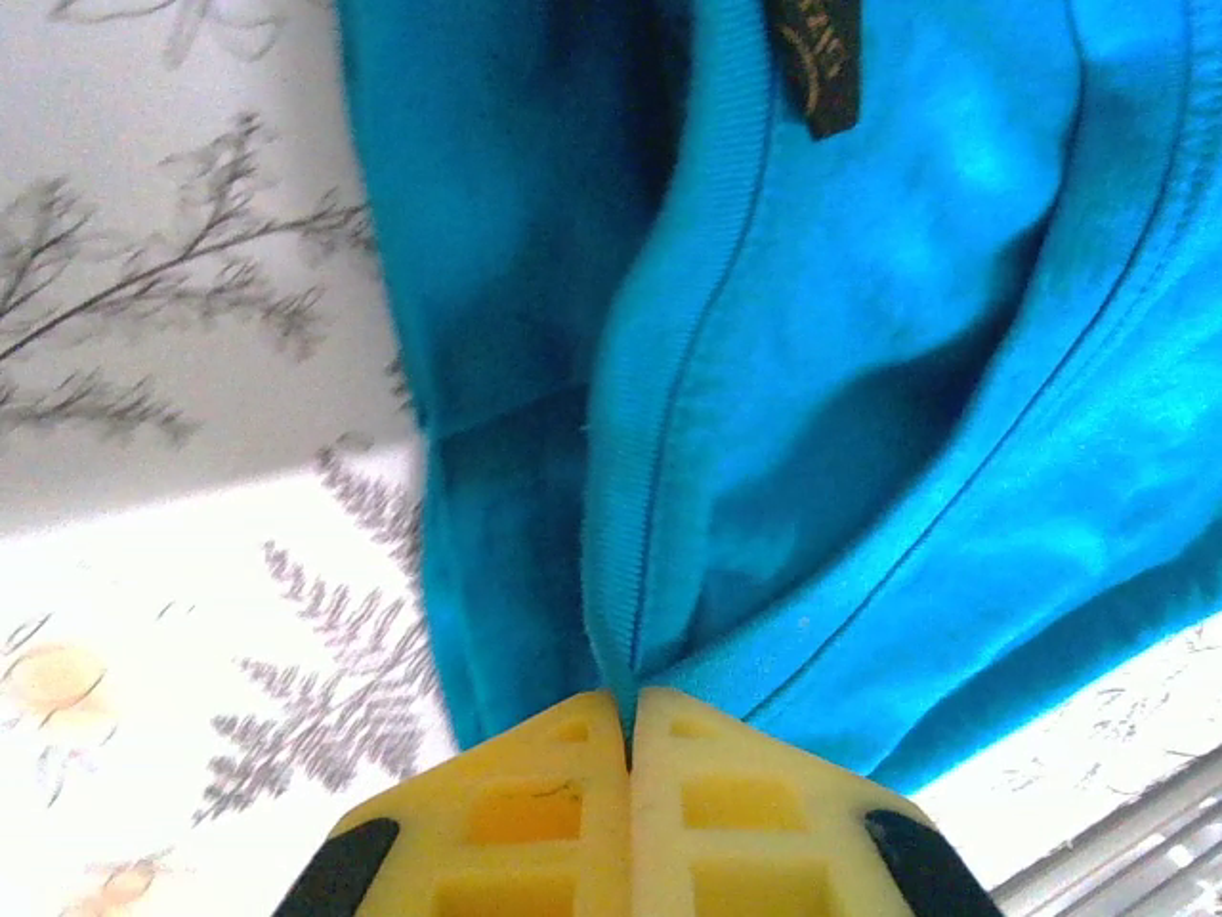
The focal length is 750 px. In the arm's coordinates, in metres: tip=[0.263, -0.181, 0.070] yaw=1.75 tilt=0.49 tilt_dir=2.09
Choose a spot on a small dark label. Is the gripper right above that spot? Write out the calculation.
Small dark label: pixel (829, 94)
Where the gripper would land: (507, 578)
Gap right in the image ≈ 0.038 m
Gap up in the image ≈ 0.077 m
Image right, in the arm's axes = (cos(yaw), sin(yaw)) = (cos(1.75), sin(1.75)) = (-0.178, 0.984)
Image up, in the arm's axes = (-sin(yaw), cos(yaw)) = (-0.984, -0.178)
Move = gap right × image right + gap up × image up = 0.038 × (-0.178, 0.984) + 0.077 × (-0.984, -0.178) = (-0.083, 0.024) m
Target = tip + move = (0.263, -0.181) + (-0.083, 0.024) = (0.180, -0.157) m
Distance to move = √((-0.083)² + 0.024²) = 0.086 m
Lined up (within 0.02 m)? 0.086 ≥ 0.02, so no
